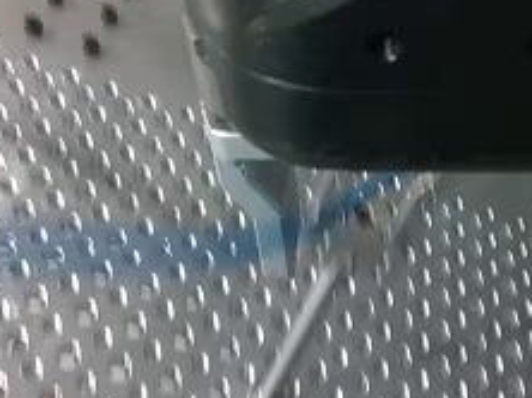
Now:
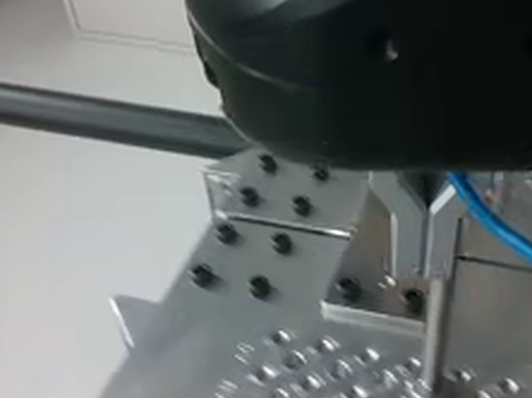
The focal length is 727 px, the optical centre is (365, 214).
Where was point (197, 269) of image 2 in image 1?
out of view
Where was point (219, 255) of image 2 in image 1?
out of view
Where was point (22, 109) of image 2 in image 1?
out of view
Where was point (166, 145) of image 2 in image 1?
out of view
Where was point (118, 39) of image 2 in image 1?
out of view
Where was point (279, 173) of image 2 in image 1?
out of view
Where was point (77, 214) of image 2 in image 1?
out of view
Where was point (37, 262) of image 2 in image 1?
out of view
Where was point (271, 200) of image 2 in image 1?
out of view
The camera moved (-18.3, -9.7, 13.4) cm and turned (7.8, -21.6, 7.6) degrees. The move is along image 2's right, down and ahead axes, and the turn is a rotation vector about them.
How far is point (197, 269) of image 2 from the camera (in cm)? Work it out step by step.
Match in image 1: out of view, so can't triangulate
Depth by eye ~ 35.2 cm
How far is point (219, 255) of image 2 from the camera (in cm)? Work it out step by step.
Match in image 1: out of view, so can't triangulate
Depth by eye ~ 36.6 cm
